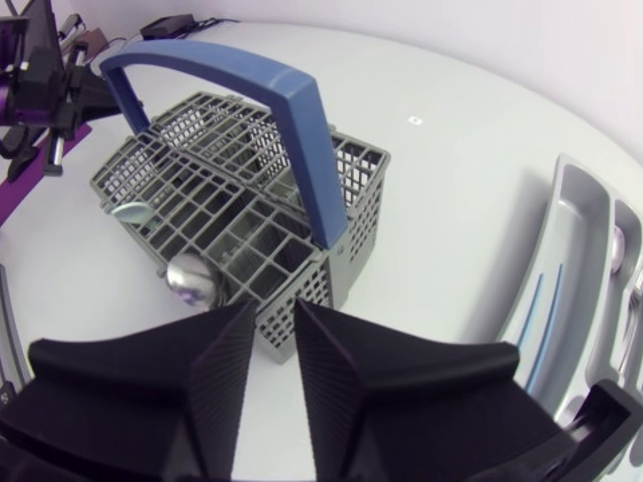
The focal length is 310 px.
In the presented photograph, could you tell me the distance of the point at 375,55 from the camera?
0.513 meters

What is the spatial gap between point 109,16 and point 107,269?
6.221 feet

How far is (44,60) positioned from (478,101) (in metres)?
0.575

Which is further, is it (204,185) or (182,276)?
(204,185)

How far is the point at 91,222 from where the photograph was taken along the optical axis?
35.0cm

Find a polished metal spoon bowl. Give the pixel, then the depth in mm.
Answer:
(190, 279), 137 mm

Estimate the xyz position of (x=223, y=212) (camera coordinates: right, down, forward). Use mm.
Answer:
(-60, -17, 178)

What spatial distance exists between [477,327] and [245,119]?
0.269 metres

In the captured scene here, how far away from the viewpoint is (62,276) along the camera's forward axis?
0.305 m

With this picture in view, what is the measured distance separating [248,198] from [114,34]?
2068 millimetres

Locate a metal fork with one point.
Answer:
(638, 289)

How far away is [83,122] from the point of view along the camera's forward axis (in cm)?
23.6

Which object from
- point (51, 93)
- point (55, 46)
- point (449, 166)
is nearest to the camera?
point (51, 93)

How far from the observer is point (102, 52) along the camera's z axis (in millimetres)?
933

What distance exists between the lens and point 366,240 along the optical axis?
0.245m

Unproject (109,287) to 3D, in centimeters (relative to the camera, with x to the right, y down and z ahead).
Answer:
(-24.6, 5.8, 29.2)

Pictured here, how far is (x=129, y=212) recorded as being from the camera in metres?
0.174

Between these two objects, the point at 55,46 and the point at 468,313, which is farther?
the point at 55,46

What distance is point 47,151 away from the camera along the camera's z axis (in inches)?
7.76
